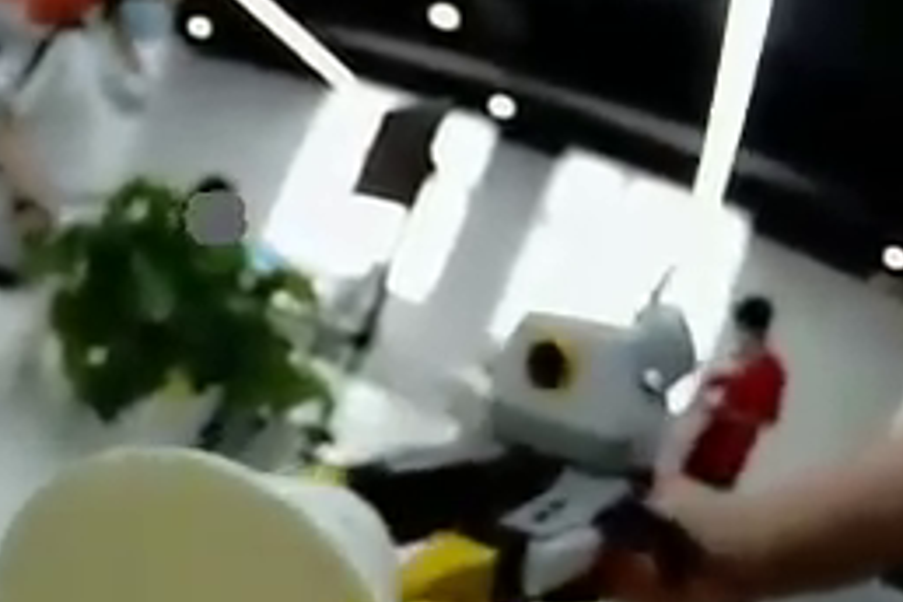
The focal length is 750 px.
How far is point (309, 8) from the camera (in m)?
5.512
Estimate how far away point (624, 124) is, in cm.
480.9
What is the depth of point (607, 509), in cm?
28.1
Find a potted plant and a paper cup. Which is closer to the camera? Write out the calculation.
Potted plant: pixel (159, 313), depth ≈ 72.5 cm
Paper cup: pixel (159, 554), depth ≈ 10.8 cm
Depths: 10.8 < 72.5
Closer to the camera: paper cup
